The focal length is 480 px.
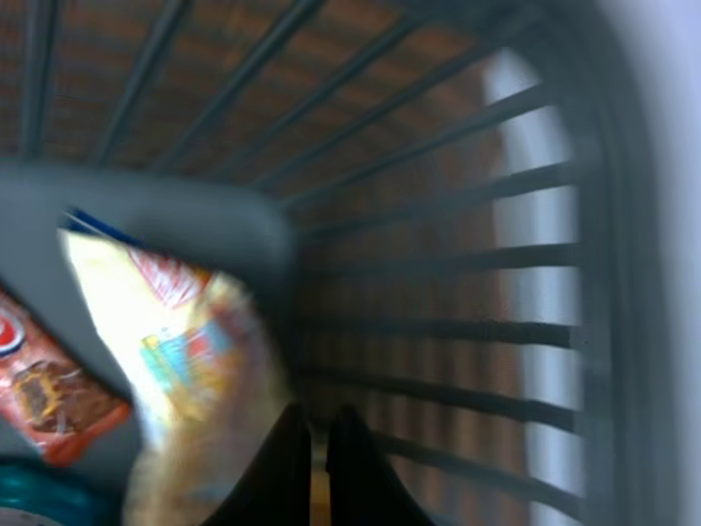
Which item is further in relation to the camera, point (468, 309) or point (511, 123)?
point (468, 309)

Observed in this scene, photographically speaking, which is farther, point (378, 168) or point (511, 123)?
point (378, 168)

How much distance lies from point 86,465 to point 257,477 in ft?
0.874

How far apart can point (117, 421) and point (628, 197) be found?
0.293 meters

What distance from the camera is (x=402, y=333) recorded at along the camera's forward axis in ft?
0.906

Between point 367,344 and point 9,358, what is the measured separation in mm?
202

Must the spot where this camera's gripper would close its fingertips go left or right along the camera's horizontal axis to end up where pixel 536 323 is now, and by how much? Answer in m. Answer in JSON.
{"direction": "right", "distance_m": 0.090}

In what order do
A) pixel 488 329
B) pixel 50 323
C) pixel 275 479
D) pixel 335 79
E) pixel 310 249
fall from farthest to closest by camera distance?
pixel 310 249 > pixel 50 323 > pixel 488 329 > pixel 335 79 > pixel 275 479

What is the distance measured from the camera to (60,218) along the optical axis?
274mm

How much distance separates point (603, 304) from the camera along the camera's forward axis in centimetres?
19.9

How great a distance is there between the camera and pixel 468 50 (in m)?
0.191

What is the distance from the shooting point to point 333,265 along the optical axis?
12.70 inches

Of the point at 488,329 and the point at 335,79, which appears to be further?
the point at 488,329

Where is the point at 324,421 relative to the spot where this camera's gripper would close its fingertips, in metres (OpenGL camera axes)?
(-0.010, -0.076, -0.234)

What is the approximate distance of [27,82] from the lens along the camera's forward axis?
0.179m

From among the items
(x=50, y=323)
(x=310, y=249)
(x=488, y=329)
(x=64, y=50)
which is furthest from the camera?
(x=310, y=249)

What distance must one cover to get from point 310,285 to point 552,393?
0.181m

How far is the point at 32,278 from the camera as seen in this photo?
263 mm

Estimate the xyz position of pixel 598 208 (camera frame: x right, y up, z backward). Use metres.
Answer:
(0.102, 0.023, -0.204)

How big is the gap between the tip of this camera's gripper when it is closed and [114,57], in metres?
0.156

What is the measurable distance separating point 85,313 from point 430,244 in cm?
21.0

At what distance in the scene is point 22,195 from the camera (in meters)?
0.262

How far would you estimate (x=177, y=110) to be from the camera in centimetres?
21.5

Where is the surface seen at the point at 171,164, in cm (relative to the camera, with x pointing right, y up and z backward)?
(-11.0, 6.0, -28.3)

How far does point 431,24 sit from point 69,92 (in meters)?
0.149

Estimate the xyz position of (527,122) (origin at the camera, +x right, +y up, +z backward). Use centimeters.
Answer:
(7.6, 6.1, -21.1)

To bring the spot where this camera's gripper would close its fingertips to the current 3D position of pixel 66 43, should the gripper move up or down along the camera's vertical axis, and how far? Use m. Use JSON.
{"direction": "up", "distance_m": 0.111}
